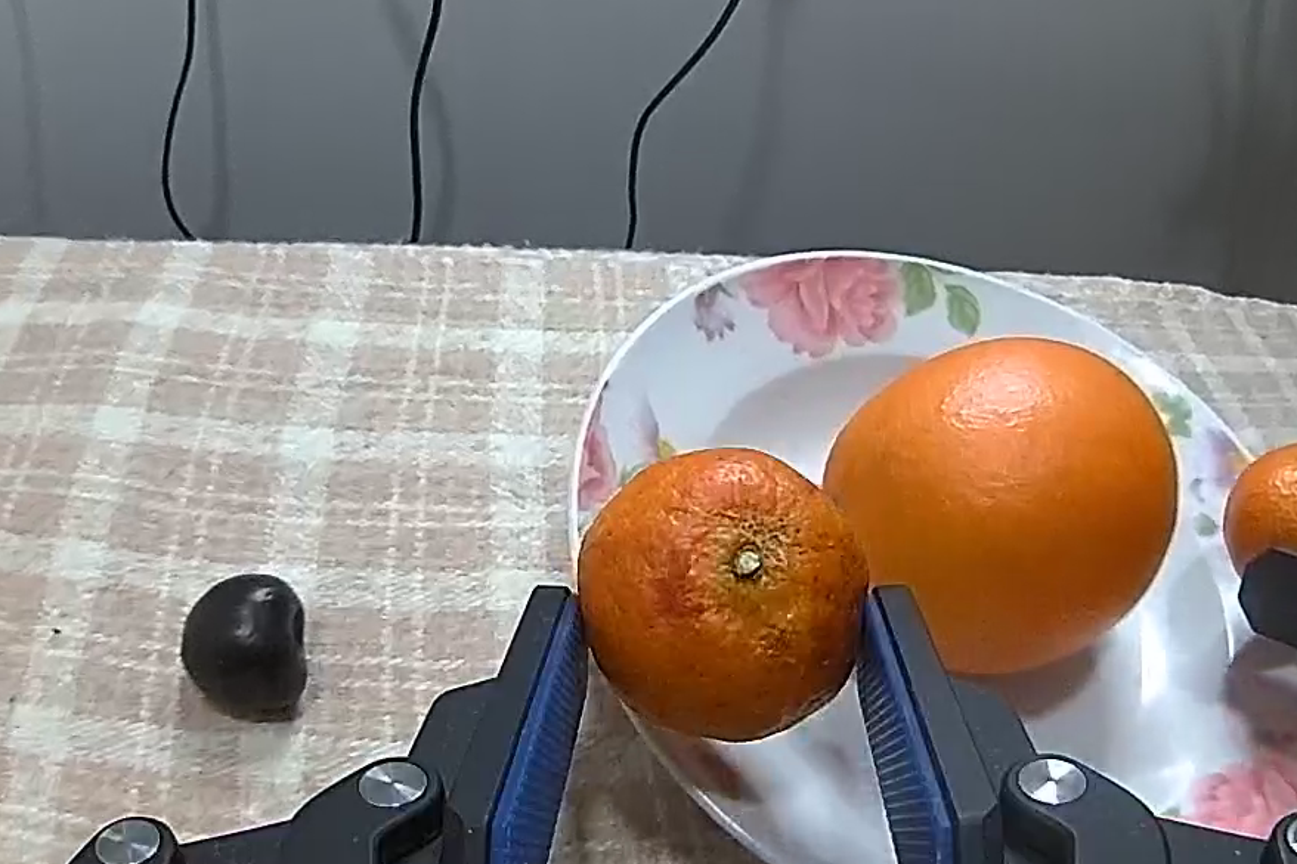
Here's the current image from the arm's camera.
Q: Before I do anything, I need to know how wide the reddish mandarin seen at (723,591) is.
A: The real-world width of the reddish mandarin seen at (723,591) is close to 3.6 centimeters.
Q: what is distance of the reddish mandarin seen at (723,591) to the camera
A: Along the camera's viewing axis, the reddish mandarin seen at (723,591) is 10.2 centimeters out.
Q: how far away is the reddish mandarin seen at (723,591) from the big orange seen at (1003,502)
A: The actual distance between the big orange seen at (1003,502) and the reddish mandarin seen at (723,591) is close to 6.3 centimeters.
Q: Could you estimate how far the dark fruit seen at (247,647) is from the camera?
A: Relative to the camera, the dark fruit seen at (247,647) sits at a depth of 13.6 centimeters.
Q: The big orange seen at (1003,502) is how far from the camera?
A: The distance between the lens and the big orange seen at (1003,502) is 14.5 centimeters.
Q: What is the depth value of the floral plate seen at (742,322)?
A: Looking through the camera, the floral plate seen at (742,322) is about 21.2 centimeters away.
